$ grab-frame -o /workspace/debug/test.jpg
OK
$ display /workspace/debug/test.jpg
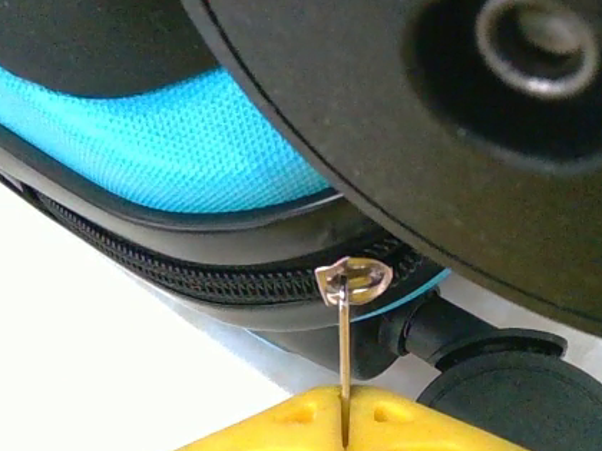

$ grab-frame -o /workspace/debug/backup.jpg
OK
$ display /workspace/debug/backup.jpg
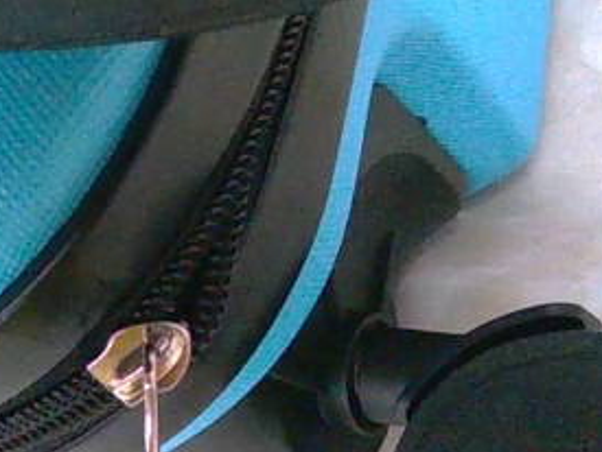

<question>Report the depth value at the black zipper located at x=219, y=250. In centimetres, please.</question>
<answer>11.0</answer>
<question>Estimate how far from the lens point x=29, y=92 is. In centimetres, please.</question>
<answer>8.9</answer>
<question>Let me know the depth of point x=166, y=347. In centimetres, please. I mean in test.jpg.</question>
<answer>22.6</answer>
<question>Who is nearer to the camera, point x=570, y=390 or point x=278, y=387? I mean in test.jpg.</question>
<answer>point x=570, y=390</answer>
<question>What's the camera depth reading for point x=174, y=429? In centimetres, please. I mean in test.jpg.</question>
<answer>20.7</answer>
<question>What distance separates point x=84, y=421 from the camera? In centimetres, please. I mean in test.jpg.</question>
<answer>22.0</answer>
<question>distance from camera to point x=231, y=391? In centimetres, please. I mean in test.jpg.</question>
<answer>20.7</answer>
